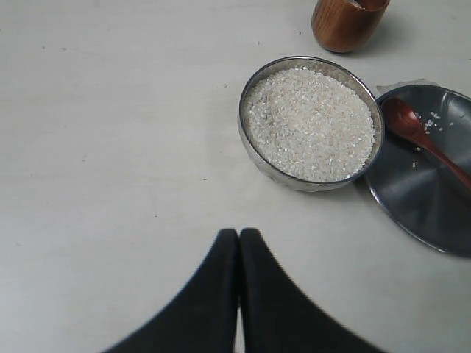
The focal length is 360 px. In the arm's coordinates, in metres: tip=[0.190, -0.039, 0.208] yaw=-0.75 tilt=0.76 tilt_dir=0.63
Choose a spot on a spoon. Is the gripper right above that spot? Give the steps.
Spoon: pixel (421, 139)
Where the gripper would land: (190, 289)
Error right in the picture ≈ 0.243 m
Error up in the picture ≈ 0.156 m
Picture right, in the arm's axes = (cos(yaw), sin(yaw)) = (cos(-0.75), sin(-0.75)) = (0.732, -0.682)
Picture up, in the arm's axes = (-sin(yaw), cos(yaw)) = (0.682, 0.732)
Move = error right · picture right + error up · picture up = 0.243 · (0.732, -0.682) + 0.156 · (0.682, 0.732) = (0.284, -0.052) m
Target = tip + move = (0.190, -0.039) + (0.284, -0.052) = (0.474, -0.091) m
Length of the move = √(0.284² + (-0.052)²) = 0.289 m
Lined up (within 0.02 m)? 0.289 ≥ 0.02, so no
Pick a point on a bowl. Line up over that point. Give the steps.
Bowl: pixel (254, 157)
Where the gripper would land: (190, 289)
Error right in the picture ≈ 0.049 m
Error up in the picture ≈ 0.110 m
Picture right, in the arm's axes = (cos(yaw), sin(yaw)) = (cos(-0.75), sin(-0.75)) = (0.732, -0.682)
Picture up, in the arm's axes = (-sin(yaw), cos(yaw)) = (0.682, 0.732)
Move = error right · picture right + error up · picture up = 0.049 · (0.732, -0.682) + 0.110 · (0.682, 0.732) = (0.111, 0.047) m
Target = tip + move = (0.190, -0.039) + (0.111, 0.047) = (0.301, 0.008) m
Length of the move = √(0.111² + 0.047²) = 0.121 m
Lined up before the move (within 0.02 m)? 0.121 ≥ 0.02, so no
